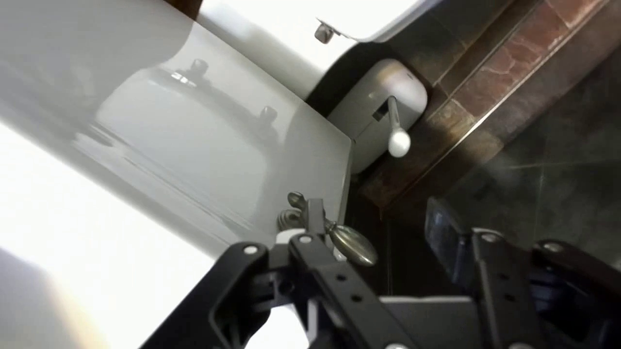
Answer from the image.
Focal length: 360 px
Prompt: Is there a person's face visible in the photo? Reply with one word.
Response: No

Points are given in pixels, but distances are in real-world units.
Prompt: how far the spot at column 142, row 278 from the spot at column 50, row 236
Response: 0.055 meters.

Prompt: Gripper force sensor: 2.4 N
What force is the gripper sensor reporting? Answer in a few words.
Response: 2.4 N

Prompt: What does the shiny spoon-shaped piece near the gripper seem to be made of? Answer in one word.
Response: Metal

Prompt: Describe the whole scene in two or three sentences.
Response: A black gripper reaches in from the bottom of the view toward a shiny, spoon-shaped metal piece beside a glossy white surface. Behind it is a rounded white fixture with a white rod sticking out. Dark tiles and a band of reddish-brown tile fill the right side.

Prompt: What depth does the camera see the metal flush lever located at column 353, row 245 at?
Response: 0.284 meters.

